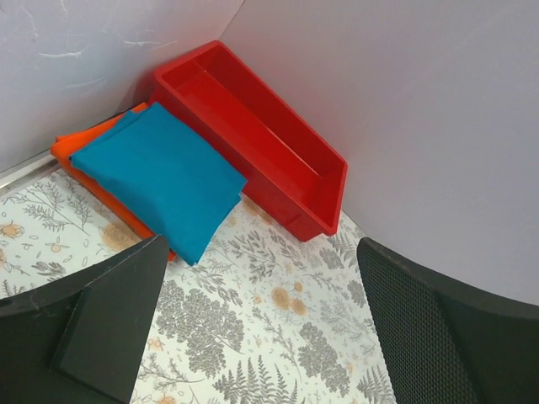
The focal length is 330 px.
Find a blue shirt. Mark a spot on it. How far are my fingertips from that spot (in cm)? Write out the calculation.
Where the fingertips would meet: at (259, 245), depth ≈ 14.9 cm
Blue shirt: at (161, 172), depth ≈ 47.0 cm
Forward = object depth − fingertip depth = 47.0 − 14.9 = 32.1 cm
Right of the fingertips ≈ -14.3 cm
Down from the fingertips ≈ -6.4 cm
Straight-line distance = √(forward² + right² + down²) = √(32.1² + (-14.3)² + (-6.4)²) = 35.7 cm
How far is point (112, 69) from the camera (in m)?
0.45
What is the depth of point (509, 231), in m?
0.78
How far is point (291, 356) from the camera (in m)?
0.51
